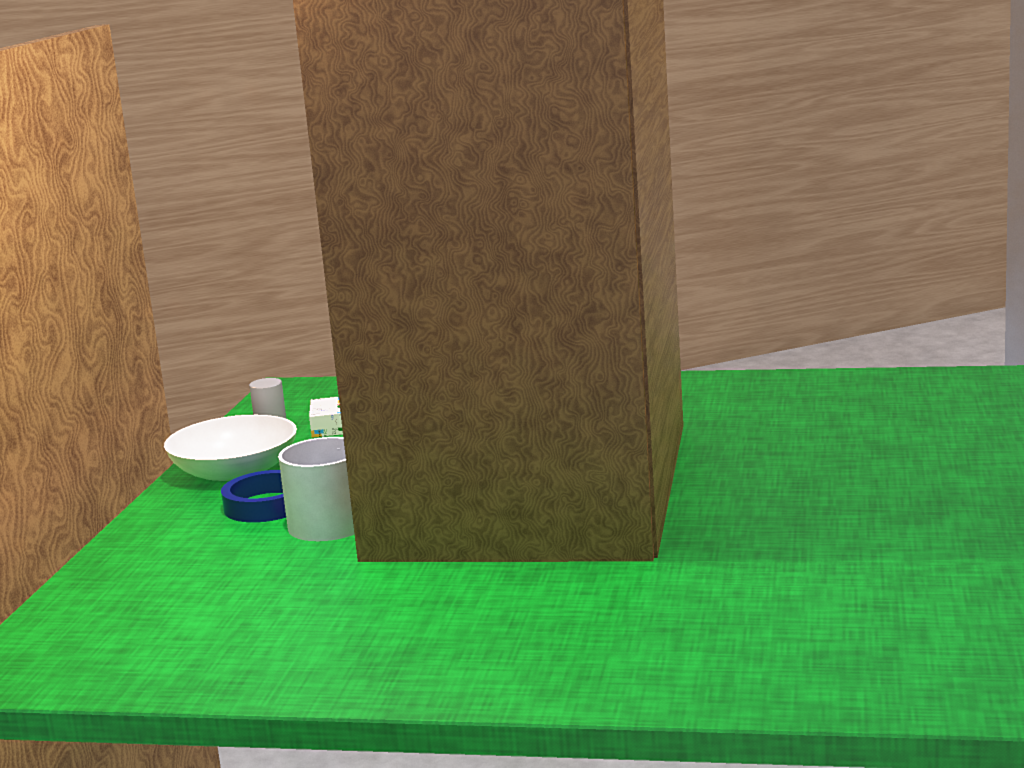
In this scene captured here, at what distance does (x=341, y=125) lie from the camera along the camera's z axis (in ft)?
4.850

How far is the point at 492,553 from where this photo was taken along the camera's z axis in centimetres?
158.9

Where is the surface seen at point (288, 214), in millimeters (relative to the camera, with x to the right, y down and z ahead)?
(-618, -469, 4453)

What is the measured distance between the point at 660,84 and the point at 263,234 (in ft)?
9.355

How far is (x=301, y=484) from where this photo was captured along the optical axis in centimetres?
166.0

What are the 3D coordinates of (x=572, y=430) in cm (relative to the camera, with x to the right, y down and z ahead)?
(5.8, 4.4, 153.4)

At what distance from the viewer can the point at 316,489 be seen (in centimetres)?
165.8

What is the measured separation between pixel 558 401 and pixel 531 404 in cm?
2.6

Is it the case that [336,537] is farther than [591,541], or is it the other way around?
[336,537]

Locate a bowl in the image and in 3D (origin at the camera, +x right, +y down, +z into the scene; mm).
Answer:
[230,444], at (-341, 73, 1950)

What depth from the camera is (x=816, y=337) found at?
5181mm

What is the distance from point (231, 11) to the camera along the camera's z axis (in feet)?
13.963

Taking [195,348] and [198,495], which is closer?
[198,495]

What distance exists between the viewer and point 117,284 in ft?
7.092

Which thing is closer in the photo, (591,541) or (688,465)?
(591,541)

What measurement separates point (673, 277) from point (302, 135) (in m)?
2.744

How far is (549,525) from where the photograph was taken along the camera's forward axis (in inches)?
61.77

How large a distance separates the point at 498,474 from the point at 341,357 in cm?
18.9
